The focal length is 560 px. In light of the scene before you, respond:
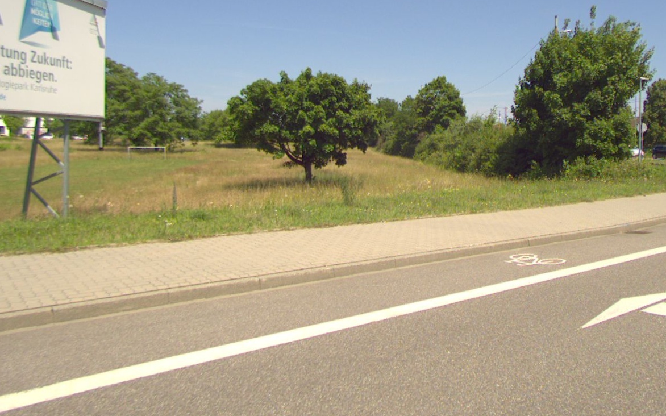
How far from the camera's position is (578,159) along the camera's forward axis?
3231 cm

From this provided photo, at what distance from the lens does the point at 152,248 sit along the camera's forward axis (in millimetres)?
7737

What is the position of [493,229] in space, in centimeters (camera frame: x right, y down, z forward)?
(286, 38, 990)

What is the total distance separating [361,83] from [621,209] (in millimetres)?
21808

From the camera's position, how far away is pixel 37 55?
17.4 metres

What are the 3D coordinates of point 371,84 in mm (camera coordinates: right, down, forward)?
(2331, -6989, 32808)

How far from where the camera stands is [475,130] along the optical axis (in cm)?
5547

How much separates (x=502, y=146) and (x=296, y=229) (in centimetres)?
3653

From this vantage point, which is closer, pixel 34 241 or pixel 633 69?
pixel 34 241

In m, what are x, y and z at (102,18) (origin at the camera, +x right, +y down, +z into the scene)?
(-8.02, -6.38, 19.90)

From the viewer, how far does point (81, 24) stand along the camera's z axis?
18978 millimetres

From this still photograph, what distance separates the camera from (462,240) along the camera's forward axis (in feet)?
29.2

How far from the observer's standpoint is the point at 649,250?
8479 mm

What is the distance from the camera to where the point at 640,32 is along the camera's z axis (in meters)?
32.0

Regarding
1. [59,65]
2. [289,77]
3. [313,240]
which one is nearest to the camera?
[313,240]

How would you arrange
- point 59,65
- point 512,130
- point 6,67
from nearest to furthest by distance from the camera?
1. point 6,67
2. point 59,65
3. point 512,130

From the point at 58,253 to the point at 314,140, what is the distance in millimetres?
23245

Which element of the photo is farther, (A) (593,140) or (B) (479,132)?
(B) (479,132)

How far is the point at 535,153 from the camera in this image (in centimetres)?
3969

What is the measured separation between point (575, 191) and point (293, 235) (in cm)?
1006

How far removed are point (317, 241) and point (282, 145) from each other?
938 inches

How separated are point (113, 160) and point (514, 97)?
61377mm

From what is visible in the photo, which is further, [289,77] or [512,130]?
[512,130]
